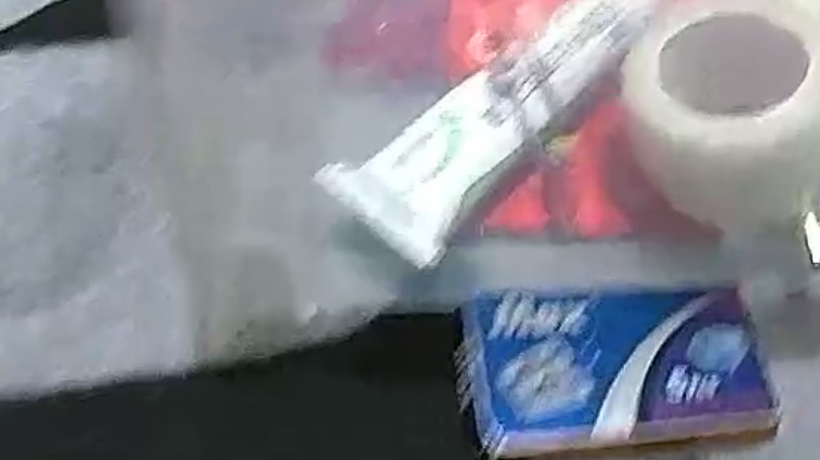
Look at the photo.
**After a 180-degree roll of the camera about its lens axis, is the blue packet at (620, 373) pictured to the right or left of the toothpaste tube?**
Left

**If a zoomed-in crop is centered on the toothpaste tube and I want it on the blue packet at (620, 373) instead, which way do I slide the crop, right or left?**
Right

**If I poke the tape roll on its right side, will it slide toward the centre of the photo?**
Yes

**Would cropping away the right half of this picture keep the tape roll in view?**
No

